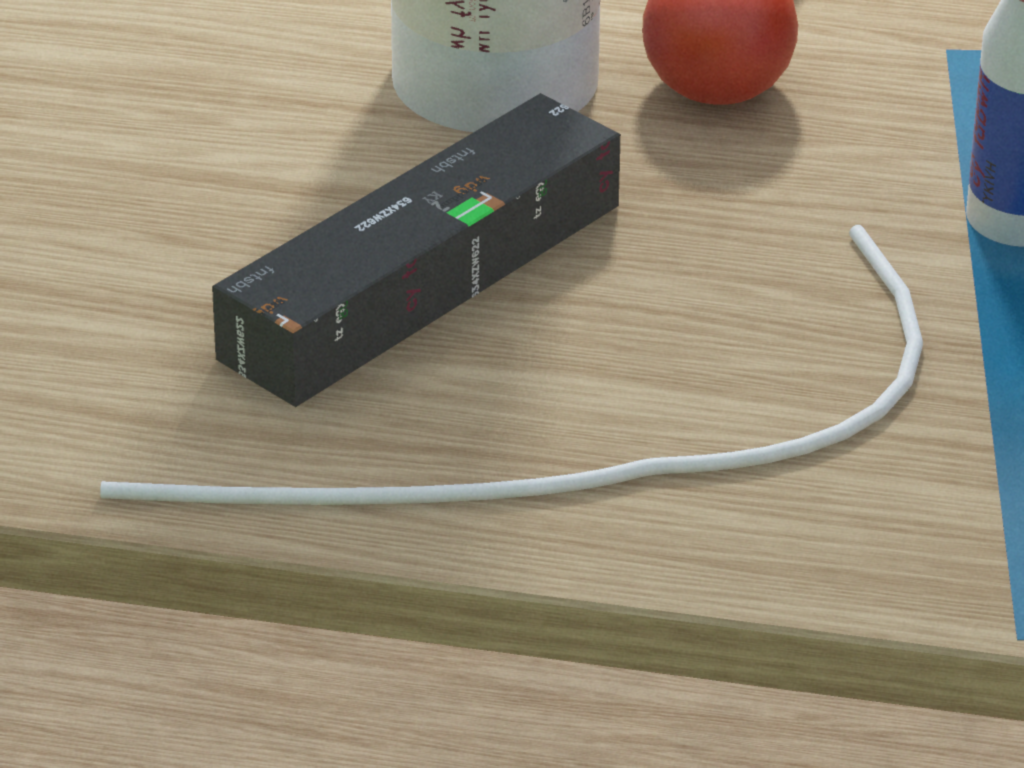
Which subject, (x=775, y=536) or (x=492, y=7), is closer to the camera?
(x=775, y=536)

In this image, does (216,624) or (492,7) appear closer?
(492,7)

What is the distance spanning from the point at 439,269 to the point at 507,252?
4.0 centimetres

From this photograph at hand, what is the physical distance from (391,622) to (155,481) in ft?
0.348

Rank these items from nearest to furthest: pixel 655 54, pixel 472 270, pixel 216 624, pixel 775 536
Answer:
pixel 775 536, pixel 472 270, pixel 655 54, pixel 216 624

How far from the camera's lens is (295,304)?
57.41 inches

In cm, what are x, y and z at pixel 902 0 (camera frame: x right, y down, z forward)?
(17.1, -16.8, 170.3)

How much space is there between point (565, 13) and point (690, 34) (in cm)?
5.2

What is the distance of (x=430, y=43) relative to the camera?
5.252 feet

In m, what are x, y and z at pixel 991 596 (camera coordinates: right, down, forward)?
(0.171, 0.076, 1.383)

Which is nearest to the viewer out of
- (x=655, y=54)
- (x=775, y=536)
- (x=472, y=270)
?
(x=775, y=536)

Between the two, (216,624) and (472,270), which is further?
(216,624)

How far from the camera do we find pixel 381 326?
148.6cm

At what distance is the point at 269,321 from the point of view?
57.19 inches

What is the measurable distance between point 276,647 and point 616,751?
25.5cm

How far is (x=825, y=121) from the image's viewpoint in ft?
5.335

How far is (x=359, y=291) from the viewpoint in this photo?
1.466m

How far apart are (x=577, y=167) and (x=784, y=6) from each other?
132 mm

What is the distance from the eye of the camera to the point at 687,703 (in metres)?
2.641

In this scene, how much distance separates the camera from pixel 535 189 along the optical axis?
152.4 cm

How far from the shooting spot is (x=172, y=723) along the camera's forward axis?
2.622 m

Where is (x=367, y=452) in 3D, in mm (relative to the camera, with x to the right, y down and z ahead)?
(-54, 26, 1446)

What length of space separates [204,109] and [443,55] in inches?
4.22
